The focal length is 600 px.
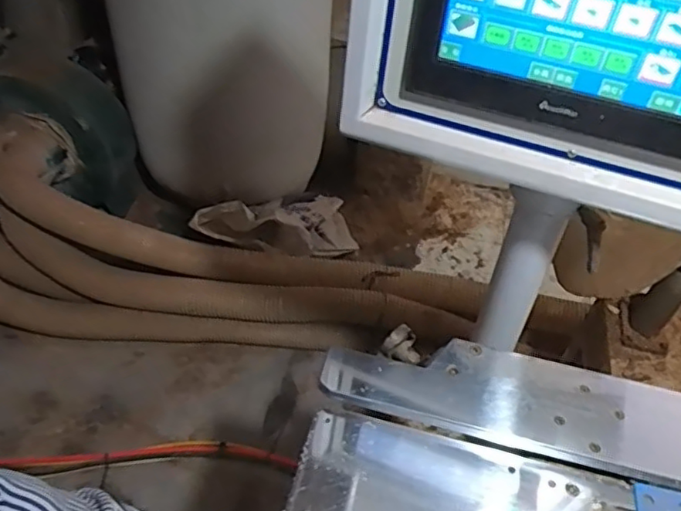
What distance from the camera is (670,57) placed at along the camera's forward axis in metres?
0.453

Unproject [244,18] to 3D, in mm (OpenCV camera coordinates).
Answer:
(-222, -548, 1374)

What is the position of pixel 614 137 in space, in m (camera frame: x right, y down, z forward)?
(0.234, -0.101, 0.510)

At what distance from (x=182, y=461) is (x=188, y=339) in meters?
0.367

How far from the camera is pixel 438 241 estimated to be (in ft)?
7.017

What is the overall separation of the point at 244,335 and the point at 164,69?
0.768 meters

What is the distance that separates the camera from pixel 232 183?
1.908 m

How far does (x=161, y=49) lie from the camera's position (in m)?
1.456

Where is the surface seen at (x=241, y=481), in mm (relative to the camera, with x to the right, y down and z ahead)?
(-254, 578, 1524)

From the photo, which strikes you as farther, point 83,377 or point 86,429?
point 83,377

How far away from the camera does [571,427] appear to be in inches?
24.17

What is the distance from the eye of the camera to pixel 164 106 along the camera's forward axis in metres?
1.611

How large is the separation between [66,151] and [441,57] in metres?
1.462

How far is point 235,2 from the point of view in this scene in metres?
1.338

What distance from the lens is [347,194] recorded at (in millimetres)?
2159

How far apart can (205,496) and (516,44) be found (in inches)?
53.32

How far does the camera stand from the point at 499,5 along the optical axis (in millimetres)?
477

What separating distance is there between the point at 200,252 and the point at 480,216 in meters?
1.078

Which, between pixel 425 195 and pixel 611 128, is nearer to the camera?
pixel 611 128

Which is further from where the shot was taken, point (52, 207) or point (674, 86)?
point (52, 207)

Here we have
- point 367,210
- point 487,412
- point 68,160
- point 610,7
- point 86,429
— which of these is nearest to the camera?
point 610,7

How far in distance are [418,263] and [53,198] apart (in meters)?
1.160

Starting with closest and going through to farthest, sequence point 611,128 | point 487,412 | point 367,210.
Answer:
point 611,128, point 487,412, point 367,210
